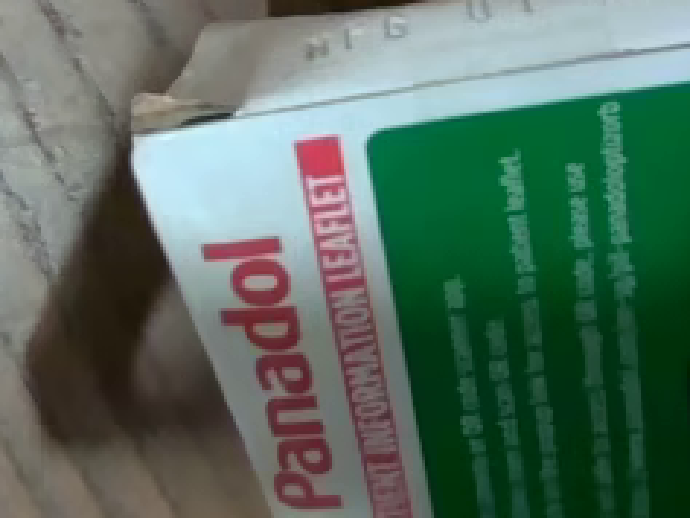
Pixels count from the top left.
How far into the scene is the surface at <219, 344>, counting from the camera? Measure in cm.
It's about 6.6 cm away.
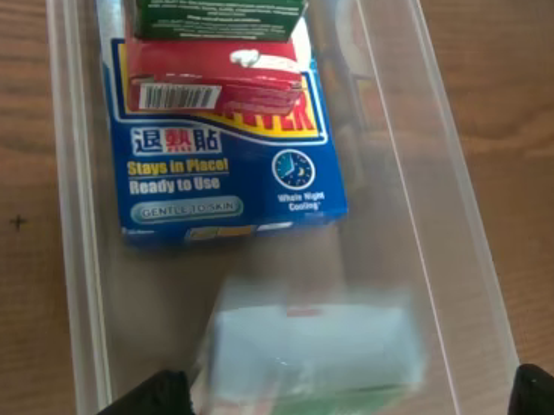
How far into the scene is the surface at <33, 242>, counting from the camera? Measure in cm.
It's about 22.1 cm away.
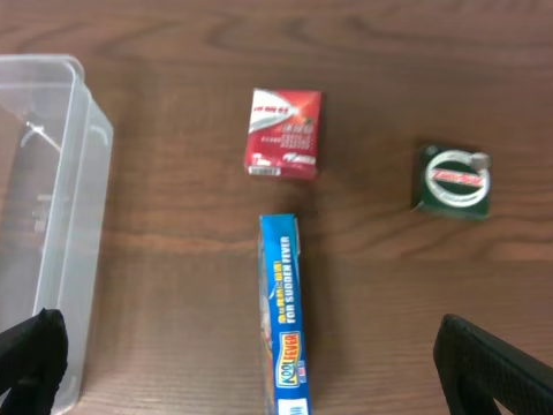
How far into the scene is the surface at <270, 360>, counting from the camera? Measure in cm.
It's about 26.2 cm away.
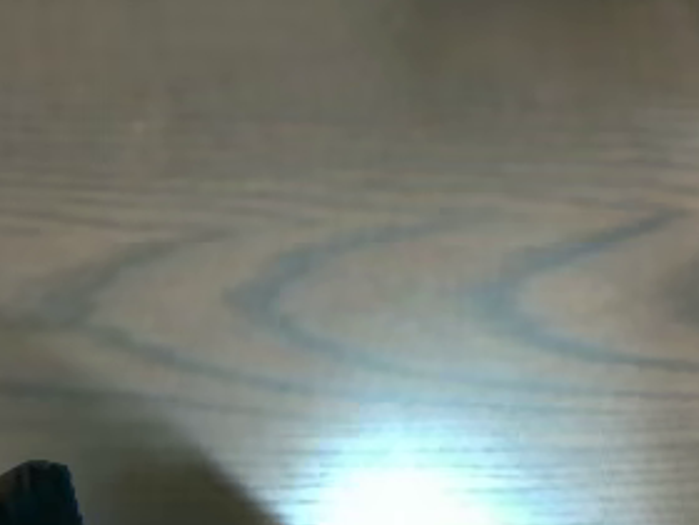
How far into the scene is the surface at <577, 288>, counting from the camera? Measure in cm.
It's about 38.6 cm away.
